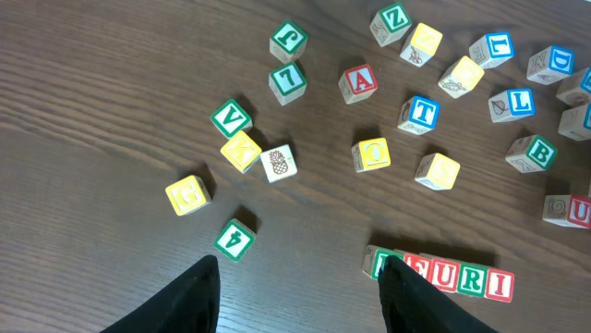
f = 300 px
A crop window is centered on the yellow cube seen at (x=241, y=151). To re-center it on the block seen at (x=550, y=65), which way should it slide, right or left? Right
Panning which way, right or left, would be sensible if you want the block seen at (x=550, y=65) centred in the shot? Right
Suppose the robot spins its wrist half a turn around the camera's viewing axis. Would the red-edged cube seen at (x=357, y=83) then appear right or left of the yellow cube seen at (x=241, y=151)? Left
